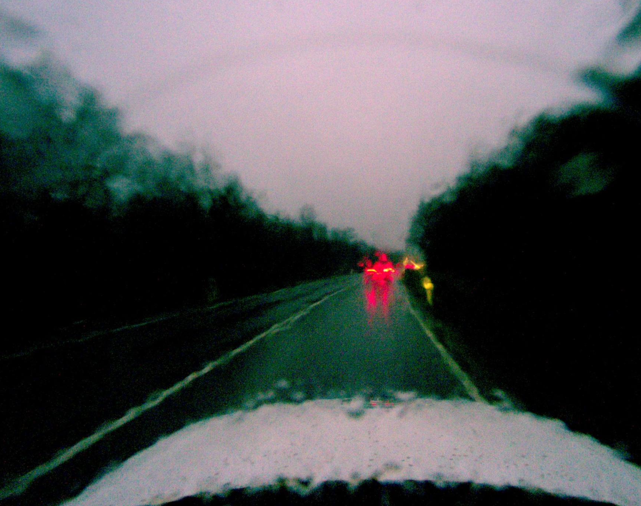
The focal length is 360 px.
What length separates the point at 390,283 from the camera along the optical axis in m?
29.5

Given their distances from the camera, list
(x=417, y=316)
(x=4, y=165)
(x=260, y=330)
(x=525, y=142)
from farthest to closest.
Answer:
(x=4, y=165) > (x=417, y=316) > (x=260, y=330) > (x=525, y=142)

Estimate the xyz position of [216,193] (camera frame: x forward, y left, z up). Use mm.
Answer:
(33896, 9206, 5277)

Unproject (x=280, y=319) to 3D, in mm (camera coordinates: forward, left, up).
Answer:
(9661, 1023, -1749)

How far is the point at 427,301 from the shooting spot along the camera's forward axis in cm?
1411

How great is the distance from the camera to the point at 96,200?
1056 inches

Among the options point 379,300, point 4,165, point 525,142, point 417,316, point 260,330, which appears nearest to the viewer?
point 525,142

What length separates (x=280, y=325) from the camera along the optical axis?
30.6ft

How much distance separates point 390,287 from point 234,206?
1560 cm

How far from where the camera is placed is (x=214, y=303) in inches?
618

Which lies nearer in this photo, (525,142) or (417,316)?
(525,142)

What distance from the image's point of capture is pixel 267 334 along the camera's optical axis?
8257 mm

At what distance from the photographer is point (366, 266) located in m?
29.8

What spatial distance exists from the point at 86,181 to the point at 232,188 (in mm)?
14573

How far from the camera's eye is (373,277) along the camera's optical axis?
29515 mm

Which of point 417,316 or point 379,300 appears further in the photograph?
point 379,300

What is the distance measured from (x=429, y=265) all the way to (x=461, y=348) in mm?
7926

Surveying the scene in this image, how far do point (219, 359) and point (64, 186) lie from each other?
21629mm

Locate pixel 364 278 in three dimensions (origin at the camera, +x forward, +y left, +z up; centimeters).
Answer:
(3006, -374, -213)

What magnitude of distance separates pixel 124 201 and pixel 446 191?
2354 centimetres

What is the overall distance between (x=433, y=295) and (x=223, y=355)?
401 inches

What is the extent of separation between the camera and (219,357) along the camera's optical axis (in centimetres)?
609
